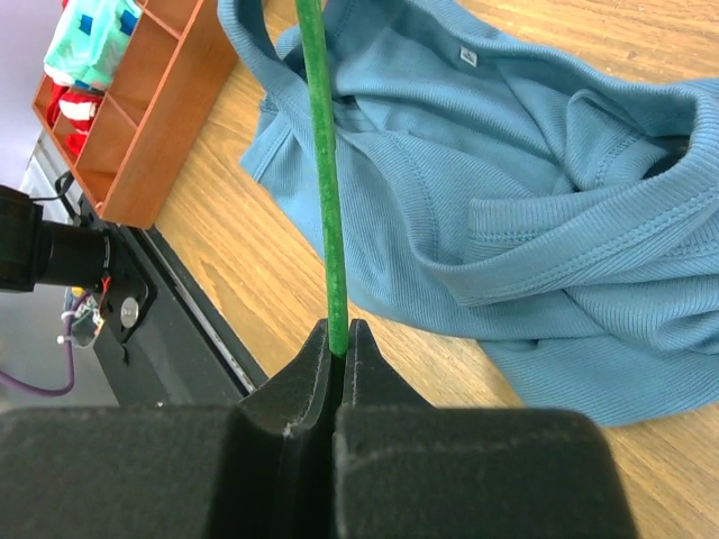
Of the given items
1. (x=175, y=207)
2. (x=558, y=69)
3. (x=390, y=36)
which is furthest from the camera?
(x=175, y=207)

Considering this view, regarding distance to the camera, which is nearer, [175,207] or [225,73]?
[225,73]

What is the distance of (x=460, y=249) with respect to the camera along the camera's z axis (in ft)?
0.68

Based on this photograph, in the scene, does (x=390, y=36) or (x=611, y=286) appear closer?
(x=611, y=286)

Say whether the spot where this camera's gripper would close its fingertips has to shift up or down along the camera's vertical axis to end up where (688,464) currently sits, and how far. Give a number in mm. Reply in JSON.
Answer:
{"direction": "down", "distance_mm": 61}

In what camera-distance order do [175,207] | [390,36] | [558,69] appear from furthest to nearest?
[175,207], [390,36], [558,69]

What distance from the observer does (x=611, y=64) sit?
21.8cm

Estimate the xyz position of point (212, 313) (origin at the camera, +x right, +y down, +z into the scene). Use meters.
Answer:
(-0.125, 0.035, 0.369)

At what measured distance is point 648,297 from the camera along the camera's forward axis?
0.523 ft

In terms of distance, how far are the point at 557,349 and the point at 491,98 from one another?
132 millimetres

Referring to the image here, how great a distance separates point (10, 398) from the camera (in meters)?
0.57

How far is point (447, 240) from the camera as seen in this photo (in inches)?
8.23

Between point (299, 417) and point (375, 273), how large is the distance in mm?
174

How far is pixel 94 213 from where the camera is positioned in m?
0.49

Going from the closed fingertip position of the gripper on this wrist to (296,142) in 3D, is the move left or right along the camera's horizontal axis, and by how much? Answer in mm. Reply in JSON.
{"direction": "left", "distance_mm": 36}

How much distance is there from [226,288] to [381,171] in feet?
0.63

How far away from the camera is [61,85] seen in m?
0.47

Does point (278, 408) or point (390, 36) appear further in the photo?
point (390, 36)

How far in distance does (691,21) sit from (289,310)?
276 millimetres

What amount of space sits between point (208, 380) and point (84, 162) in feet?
0.87

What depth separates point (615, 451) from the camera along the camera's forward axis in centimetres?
19.8

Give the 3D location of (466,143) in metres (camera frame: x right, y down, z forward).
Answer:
(0.056, -0.070, 0.238)

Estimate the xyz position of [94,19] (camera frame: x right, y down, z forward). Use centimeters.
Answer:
(-24.2, -22.9, 39.5)

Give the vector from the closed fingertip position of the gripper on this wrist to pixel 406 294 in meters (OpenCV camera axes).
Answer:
(0.029, -0.008, 0.081)

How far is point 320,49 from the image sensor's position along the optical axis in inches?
3.84

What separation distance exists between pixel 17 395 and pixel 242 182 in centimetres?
45.5

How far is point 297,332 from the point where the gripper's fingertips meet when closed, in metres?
0.17
